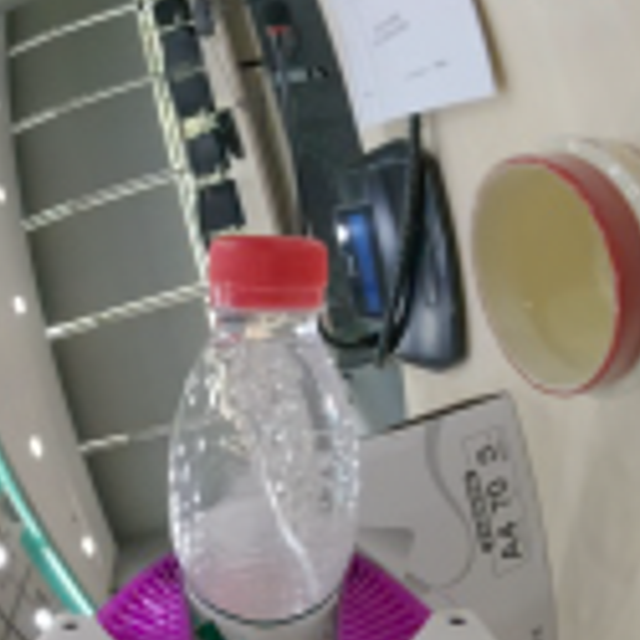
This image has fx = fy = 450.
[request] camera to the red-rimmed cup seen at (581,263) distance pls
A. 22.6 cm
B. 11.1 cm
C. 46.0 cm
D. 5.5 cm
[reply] B.
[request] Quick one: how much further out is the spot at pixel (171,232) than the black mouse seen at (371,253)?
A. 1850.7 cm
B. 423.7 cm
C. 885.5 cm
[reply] B.
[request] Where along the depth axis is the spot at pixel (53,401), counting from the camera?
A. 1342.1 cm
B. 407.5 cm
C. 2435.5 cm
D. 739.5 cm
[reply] B.
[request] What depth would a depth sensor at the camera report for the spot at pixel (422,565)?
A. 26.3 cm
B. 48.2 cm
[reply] A.
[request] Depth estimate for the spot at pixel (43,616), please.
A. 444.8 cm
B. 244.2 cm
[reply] B.
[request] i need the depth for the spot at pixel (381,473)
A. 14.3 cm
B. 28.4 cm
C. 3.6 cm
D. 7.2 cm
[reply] B.
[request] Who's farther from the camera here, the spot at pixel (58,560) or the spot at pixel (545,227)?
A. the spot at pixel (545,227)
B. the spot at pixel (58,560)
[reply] B.
